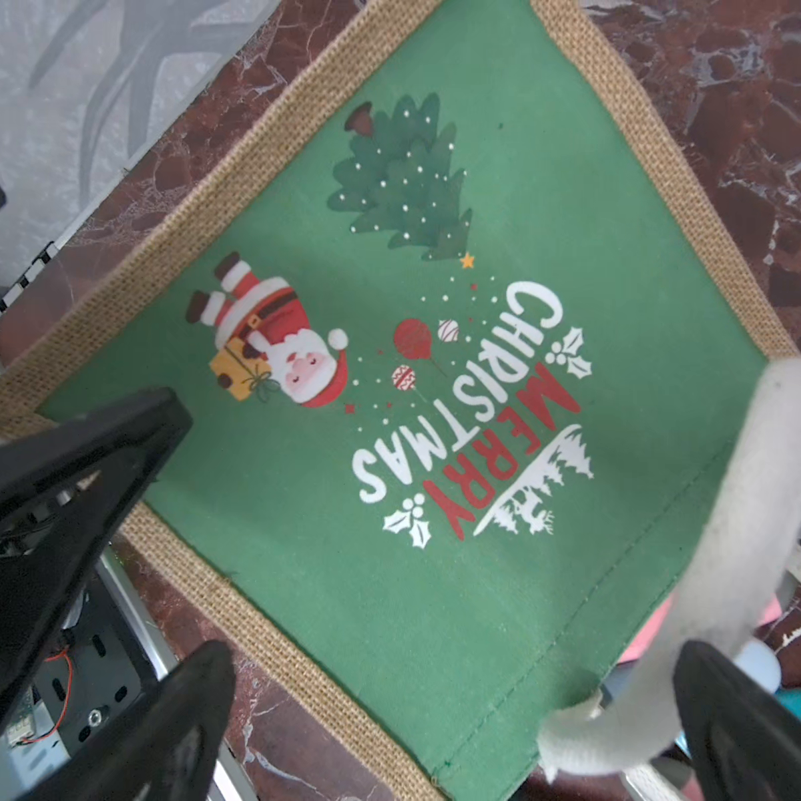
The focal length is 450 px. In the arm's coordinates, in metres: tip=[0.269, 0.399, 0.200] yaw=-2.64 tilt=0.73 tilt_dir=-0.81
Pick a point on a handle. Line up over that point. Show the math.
Handle: pixel (747, 540)
Where the gripper would land: (506, 588)
Offset right in the image ≈ 0.066 m
Offset up in the image ≈ 0.022 m
Image right, in the arm's axes = (cos(yaw), sin(yaw)) = (cos(-2.64), sin(-2.64)) = (-0.877, -0.481)
Image up, in the arm's axes = (-sin(yaw), cos(yaw)) = (0.481, -0.877)
Move = offset right × image right + offset up × image up = 0.066 × (-0.877, -0.481) + 0.022 × (0.481, -0.877) = (-0.047, -0.051) m
Target = tip + move = (0.269, 0.399) + (-0.047, -0.051) = (0.222, 0.348) m
Distance to move = √((-0.047)² + (-0.051)²) = 0.069 m
Lined up before the move (within 0.02 m)? 0.069 ≥ 0.02, so no
